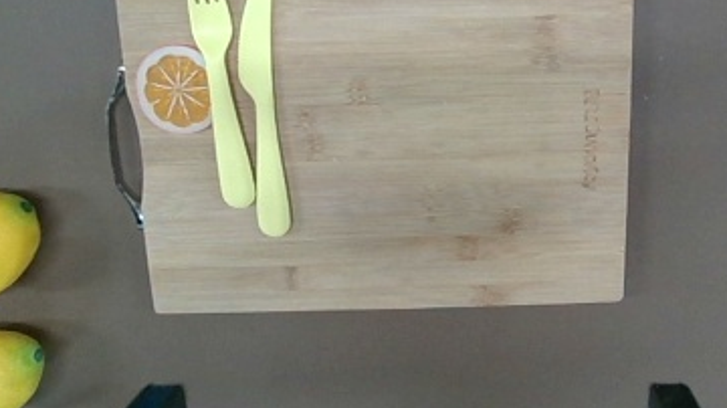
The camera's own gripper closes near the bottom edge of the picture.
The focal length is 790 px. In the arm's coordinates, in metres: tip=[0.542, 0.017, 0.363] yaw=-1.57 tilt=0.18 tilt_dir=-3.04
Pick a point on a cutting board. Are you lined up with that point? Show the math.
Cutting board: pixel (455, 91)
Where the gripper would land: (441, 59)
Error right in the picture ≈ 0.009 m
Error up in the picture ≈ -0.022 m
Picture right, in the arm's axes = (cos(yaw), sin(yaw)) = (cos(-1.57), sin(-1.57)) = (0.001, -1.000)
Picture up, in the arm's axes = (-sin(yaw), cos(yaw)) = (1.000, 0.001)
Move = error right * picture right + error up * picture up = 0.009 * (0.001, -1.000) + (-0.022) * (1.000, 0.001) = (-0.022, -0.009) m
New position = tip + move = (0.542, 0.017) + (-0.022, -0.009) = (0.520, 0.008) m
Length of the move = sqrt((-0.022)^2 + (-0.009)^2) = 0.024 m
Lined up (within 0.02 m)? 0.024 >= 0.02, so no
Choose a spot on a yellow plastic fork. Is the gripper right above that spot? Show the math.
Yellow plastic fork: pixel (209, 7)
Where the gripper would land: (441, 59)
Error right in the picture ≈ -0.144 m
Error up in the picture ≈ 0.038 m
Picture right, in the arm's axes = (cos(yaw), sin(yaw)) = (cos(-1.57), sin(-1.57)) = (0.001, -1.000)
Picture up, in the arm's axes = (-sin(yaw), cos(yaw)) = (1.000, 0.001)
Move = error right * picture right + error up * picture up = -0.144 * (0.001, -1.000) + 0.038 * (1.000, 0.001) = (0.038, 0.144) m
New position = tip + move = (0.542, 0.017) + (0.038, 0.144) = (0.580, 0.161) m
Length of the move = sqrt(0.038^2 + 0.144^2) = 0.149 m
Lined up (within 0.02 m)? 0.149 >= 0.02, so no
